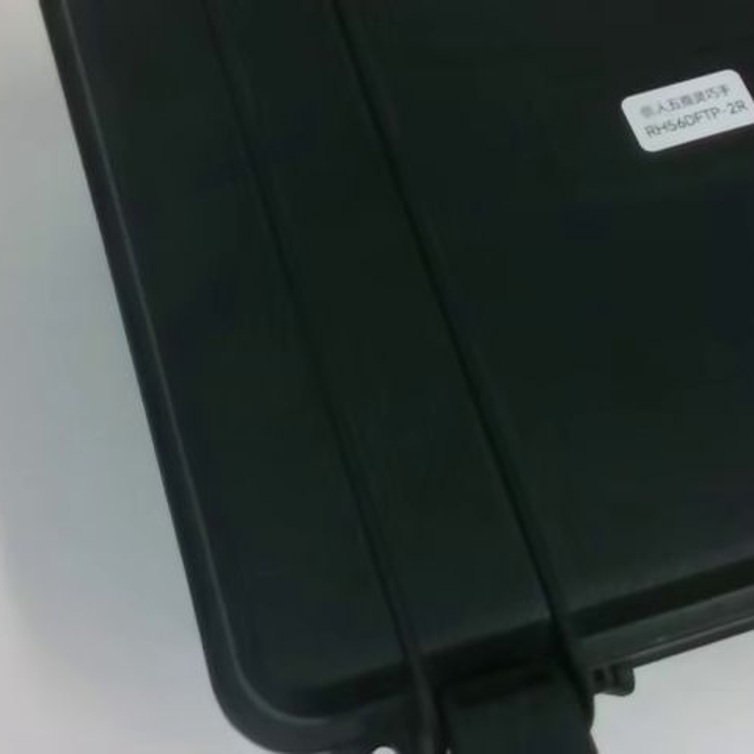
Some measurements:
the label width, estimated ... 0.014m
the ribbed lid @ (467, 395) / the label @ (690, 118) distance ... 0.082m
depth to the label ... 0.214m
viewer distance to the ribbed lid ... 0.196m
